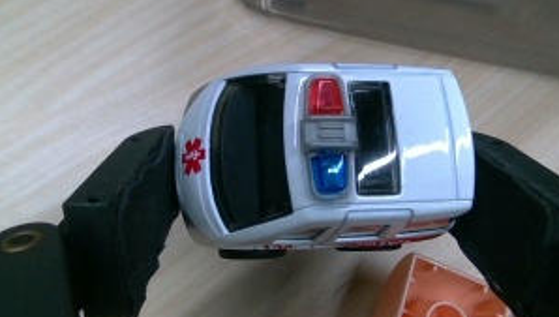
- What distance is the point at (438, 162) from the camera at?
- The camera is separated from the point at (438, 162) by 7.6 cm.
- Is the point at (212, 12) farther from the camera than the point at (100, 310)? True or false?
- true
- How far does the camera sit from the point at (81, 233)?
- From the lens, the point at (81, 233) is about 6.6 cm away.
- In this picture, how far from the camera is the point at (244, 282)?
- The distance from the camera to the point at (244, 282) is 13.9 cm.
- From the camera, how far is the point at (29, 107)?
- The estimated depth of the point at (29, 107) from the camera is 14.9 cm.
